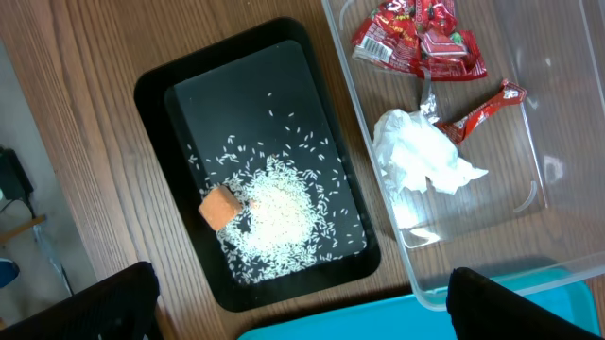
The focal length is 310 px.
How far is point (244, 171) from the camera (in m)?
0.346
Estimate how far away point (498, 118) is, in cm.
31.7
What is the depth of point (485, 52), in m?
0.309
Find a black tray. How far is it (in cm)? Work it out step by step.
Pixel: (200, 105)
Edge pixels: (212, 45), (310, 292)
Size in the image = √((310 − 212)² + (292 − 45)²) = 266 px
Actual size ≈ 27.6 cm
Distance from the camera = focal length × actual size ÷ size in the image = 310 × 27.6 ÷ 266 = 32.2 cm
